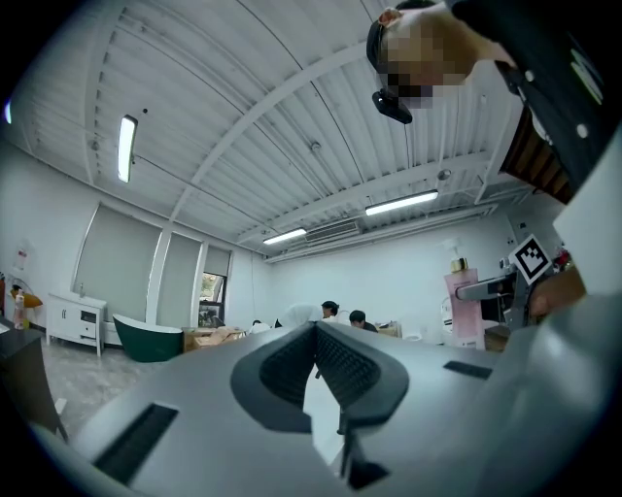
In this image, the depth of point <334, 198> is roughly 2.4 meters.
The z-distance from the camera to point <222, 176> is 1.9 meters.
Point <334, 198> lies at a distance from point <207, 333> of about 3.4 meters.
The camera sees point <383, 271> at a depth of 3.2 meters.
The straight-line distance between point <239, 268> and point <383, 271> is 3.9 meters.
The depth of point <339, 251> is 3.9 meters.
